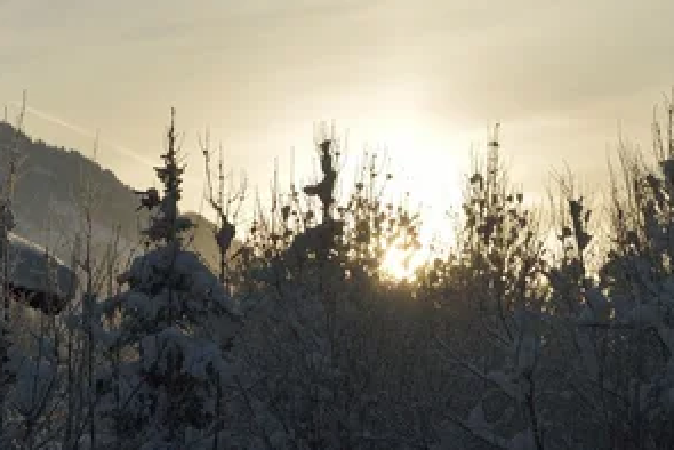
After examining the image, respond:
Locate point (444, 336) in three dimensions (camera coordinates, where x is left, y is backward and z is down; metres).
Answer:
(-1.66, -28.24, 1.73)

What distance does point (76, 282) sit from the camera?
20.3 metres

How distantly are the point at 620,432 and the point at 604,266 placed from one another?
2.21 meters

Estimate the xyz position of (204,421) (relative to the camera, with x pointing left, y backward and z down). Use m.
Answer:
(1.84, -25.67, 2.73)

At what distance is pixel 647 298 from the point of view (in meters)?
21.0

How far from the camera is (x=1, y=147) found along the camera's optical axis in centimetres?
2158

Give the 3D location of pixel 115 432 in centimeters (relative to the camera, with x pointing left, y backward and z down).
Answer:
(296, -2479, 278)

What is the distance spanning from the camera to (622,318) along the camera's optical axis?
20.5 meters

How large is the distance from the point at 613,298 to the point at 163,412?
7040 mm

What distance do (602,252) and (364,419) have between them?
4165mm

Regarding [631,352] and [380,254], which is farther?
[380,254]

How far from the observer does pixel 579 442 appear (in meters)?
23.0

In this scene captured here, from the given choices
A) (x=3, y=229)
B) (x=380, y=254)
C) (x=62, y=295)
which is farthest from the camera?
(x=380, y=254)

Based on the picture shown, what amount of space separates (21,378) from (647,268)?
747cm

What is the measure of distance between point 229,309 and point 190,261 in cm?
82

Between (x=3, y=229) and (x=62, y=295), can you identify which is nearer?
(x=3, y=229)

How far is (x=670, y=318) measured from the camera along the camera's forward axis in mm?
20639

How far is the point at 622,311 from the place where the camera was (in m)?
20.6

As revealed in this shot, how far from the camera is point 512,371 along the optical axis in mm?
20873

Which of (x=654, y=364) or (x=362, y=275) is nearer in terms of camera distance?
(x=654, y=364)

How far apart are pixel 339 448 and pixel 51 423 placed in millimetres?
6429

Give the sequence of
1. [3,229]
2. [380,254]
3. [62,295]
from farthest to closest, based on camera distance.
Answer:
[380,254] → [62,295] → [3,229]

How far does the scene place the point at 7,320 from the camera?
2029 cm
